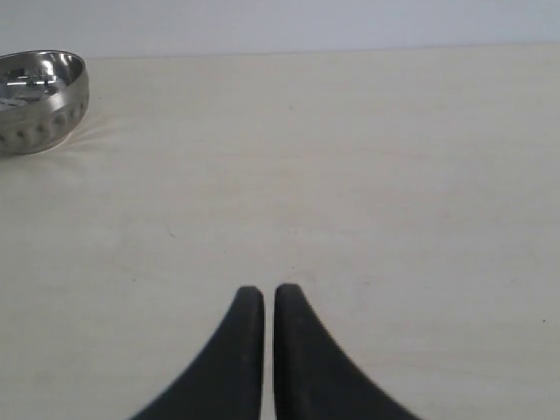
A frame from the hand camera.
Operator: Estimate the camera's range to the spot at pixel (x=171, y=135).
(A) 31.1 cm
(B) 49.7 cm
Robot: (B)
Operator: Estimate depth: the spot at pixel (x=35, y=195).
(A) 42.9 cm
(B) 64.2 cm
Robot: (A)
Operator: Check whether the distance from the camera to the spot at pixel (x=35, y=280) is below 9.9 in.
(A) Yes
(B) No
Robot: (B)
